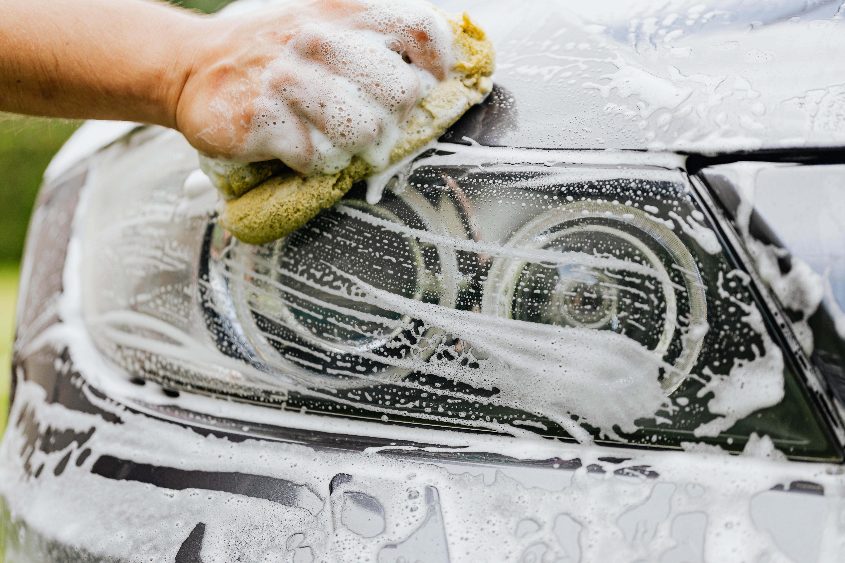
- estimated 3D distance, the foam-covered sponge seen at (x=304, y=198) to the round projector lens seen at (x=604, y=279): 16.9 cm
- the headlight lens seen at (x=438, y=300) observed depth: 36.6 cm
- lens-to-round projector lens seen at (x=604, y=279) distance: 34.4 cm
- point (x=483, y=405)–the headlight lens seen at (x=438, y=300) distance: 6.2 cm
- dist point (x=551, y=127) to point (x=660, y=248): 8.6 cm
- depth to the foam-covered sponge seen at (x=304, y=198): 38.4 cm
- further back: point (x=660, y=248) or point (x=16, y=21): point (x=16, y=21)
